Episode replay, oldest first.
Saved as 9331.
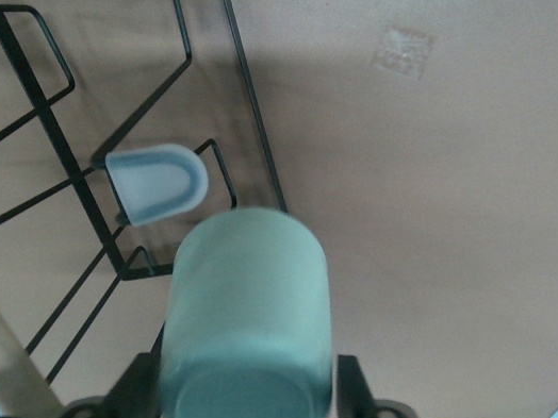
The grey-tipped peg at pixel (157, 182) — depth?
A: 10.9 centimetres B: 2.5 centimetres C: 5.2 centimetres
A
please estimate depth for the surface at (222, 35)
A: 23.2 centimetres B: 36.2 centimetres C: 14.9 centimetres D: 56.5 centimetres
A
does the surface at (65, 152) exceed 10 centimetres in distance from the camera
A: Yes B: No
A
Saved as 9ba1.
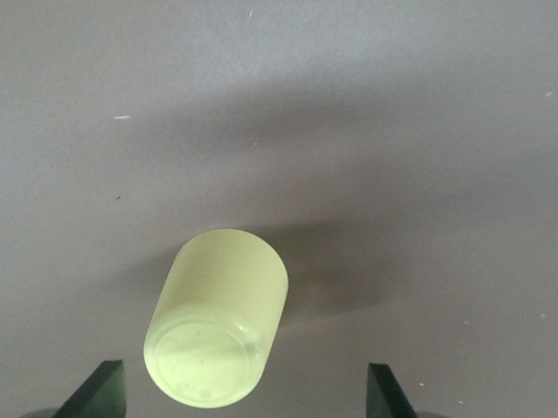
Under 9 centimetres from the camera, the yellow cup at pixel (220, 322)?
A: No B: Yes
A
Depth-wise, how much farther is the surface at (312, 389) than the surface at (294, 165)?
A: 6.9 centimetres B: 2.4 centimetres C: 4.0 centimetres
C
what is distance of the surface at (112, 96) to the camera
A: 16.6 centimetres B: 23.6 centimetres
B
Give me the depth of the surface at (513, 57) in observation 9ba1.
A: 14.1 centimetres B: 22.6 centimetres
B
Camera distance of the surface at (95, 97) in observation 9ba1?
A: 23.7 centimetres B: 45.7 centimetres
A
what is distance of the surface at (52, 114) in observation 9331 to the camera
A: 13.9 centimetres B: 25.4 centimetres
B
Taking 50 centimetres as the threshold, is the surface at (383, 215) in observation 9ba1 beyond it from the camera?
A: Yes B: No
B
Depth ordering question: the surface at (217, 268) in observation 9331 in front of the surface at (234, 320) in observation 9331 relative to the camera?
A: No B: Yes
A
